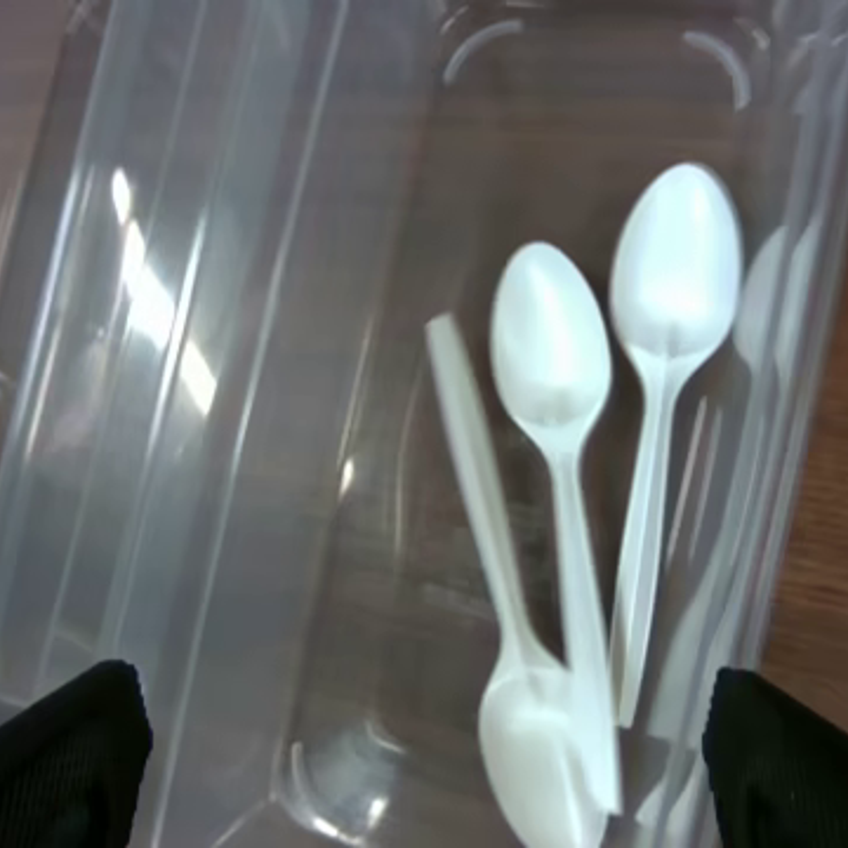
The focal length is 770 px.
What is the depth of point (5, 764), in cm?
6.6
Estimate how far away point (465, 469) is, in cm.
25.0
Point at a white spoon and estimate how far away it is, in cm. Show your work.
Position in the image: (674, 286)
Opposite edges: (616, 699), (693, 165)
Span in the image = sqrt((693 - 616)^2 + (699 - 165)^2) = 540 px
True span: about 16.2 cm
Distance = focal length * true span / span in the image = 770 * 16.2 / 540 = 23.1 cm
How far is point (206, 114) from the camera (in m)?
0.293
